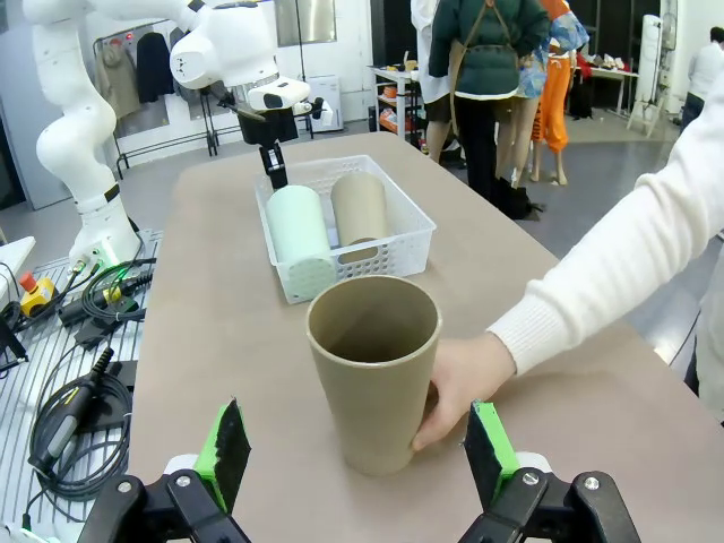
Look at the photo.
Q: How much distance separates the camera from the white perforated plastic basket at pixel (x=402, y=252)?
A: Approx. 519 millimetres.
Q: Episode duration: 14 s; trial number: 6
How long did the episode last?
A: 14 s
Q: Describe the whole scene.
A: A long brownish table stands in a workshop-like room, with a hand holding a tall tan cup near the front and a white basket holding two cylindrical items farther back. A white robot arm reaches over the table from the left, near a metal surface with coiled black cables. Clothed mannequins and a clothes rack are in the background.
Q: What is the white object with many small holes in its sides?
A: It is a plastic basket.
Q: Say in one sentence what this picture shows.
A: A person's hand holds a tall cup on a table in front of a gripper, with a basket and a robot arm behind it.
Q: Distance of the tall kraft-brown paper cup at pixel (x=373, y=390) from the lens?
A: Approx. 240 millimetres.
